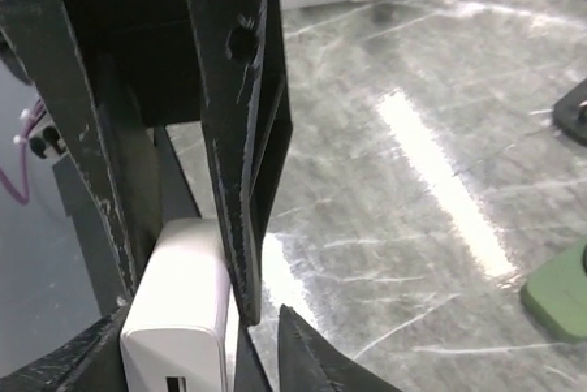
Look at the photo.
If someone meant to list the green power strip and the white USB charger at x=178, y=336 from left to right but mistakenly went right to left, which would they name first, the white USB charger or the green power strip? Format: JSON
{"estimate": "the green power strip"}
If the hand sits mid-frame, which side of it, right or left, has less room to spare because of the green power strip? Format: JSON
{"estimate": "right"}
If the green power strip and the white USB charger swapped places, would the green power strip end up closer to the camera than it is now? Format: JSON
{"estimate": "yes"}
Is the claim 'the green power strip is nearer the camera than the white USB charger' true? Format: JSON
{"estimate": "no"}
Which way should the white USB charger be pushed to move it toward the nearest side edge of the photo, left or right? Format: JSON
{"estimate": "left"}
